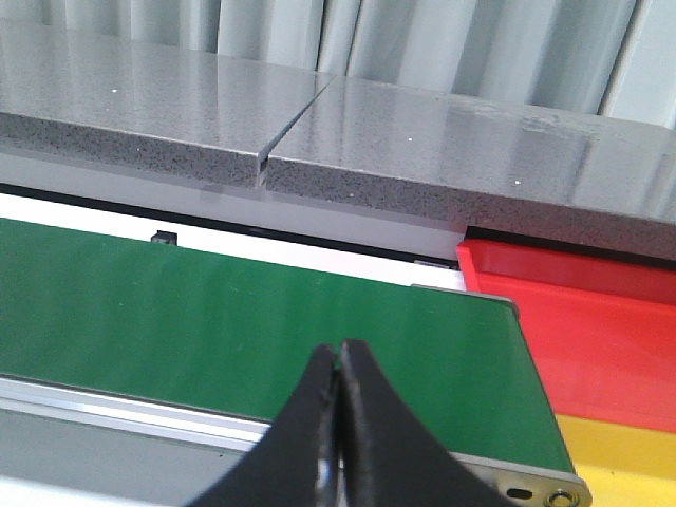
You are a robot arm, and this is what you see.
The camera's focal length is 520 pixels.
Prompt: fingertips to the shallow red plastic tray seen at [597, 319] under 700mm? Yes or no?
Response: yes

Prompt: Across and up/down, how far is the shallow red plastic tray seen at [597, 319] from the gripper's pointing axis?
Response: 246mm right; 170mm down

